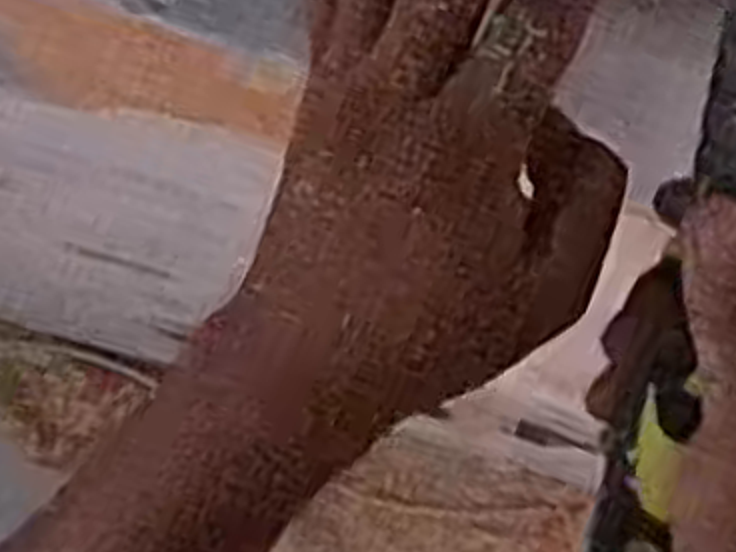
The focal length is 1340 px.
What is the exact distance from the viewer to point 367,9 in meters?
0.323

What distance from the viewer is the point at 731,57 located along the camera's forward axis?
30.4 centimetres

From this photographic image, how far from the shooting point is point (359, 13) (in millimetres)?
324

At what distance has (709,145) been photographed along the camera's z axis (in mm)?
315

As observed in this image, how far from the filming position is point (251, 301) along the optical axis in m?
0.364

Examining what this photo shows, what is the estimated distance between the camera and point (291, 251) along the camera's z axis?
358 mm

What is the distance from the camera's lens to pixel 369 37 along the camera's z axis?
1.061 ft
